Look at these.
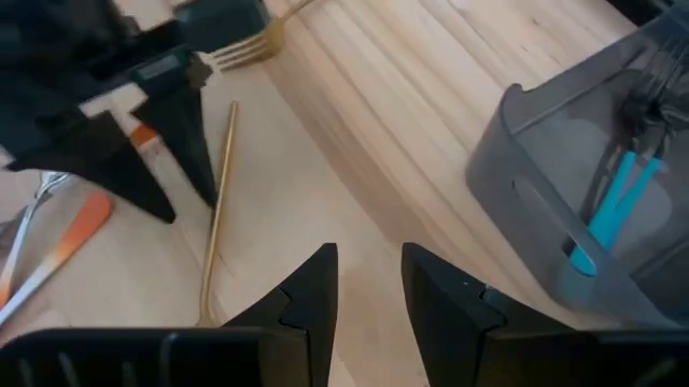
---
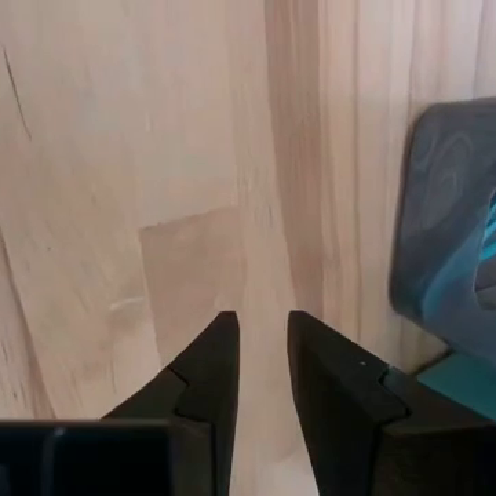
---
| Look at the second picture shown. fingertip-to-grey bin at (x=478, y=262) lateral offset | Right: 11 centimetres. |
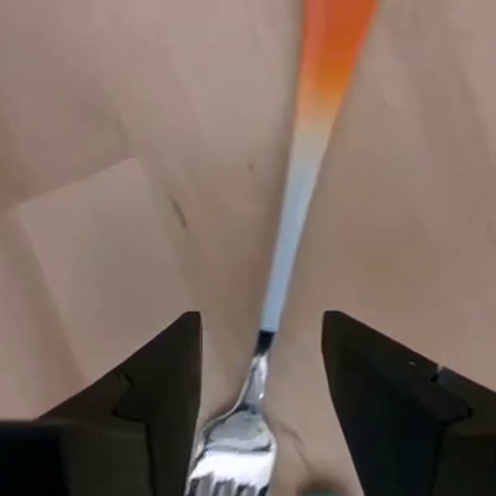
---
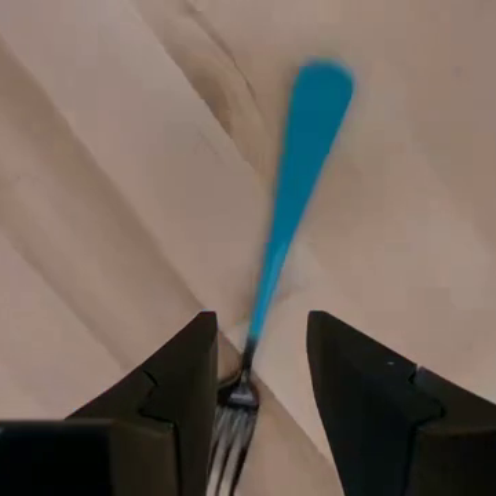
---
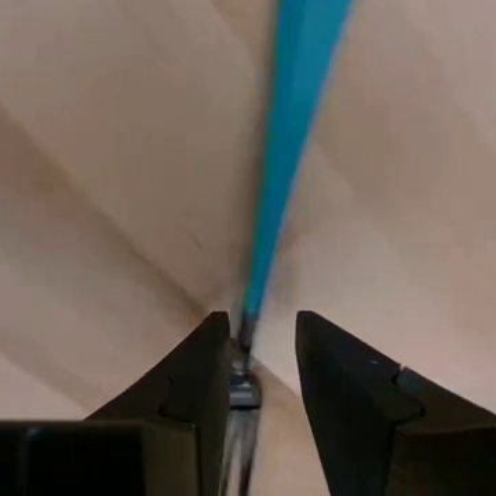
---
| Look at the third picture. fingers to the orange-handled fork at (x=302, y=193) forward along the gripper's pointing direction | 3 centimetres. |
